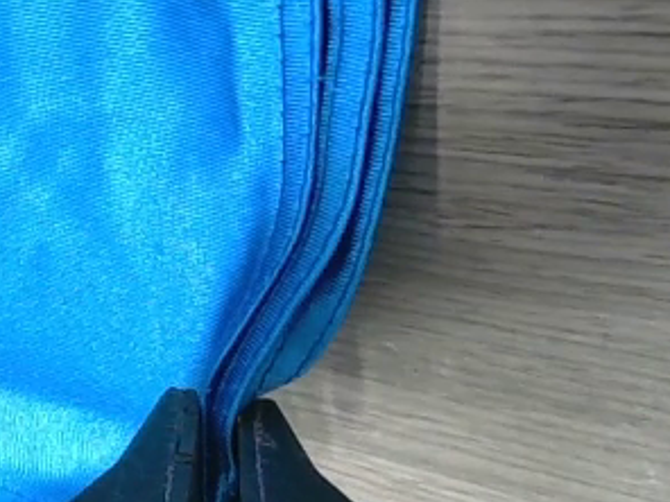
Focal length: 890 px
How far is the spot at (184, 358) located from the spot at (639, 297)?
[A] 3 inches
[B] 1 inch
A
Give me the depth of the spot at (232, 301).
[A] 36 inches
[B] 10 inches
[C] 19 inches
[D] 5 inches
D
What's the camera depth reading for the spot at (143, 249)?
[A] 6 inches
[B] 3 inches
A
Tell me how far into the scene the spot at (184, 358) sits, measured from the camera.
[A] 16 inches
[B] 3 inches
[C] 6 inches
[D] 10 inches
C
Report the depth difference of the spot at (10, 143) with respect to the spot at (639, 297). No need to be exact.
1 inch
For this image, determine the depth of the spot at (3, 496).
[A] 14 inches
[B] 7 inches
B
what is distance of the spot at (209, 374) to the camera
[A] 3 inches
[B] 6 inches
B
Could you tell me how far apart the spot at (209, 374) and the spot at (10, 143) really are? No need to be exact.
2 inches
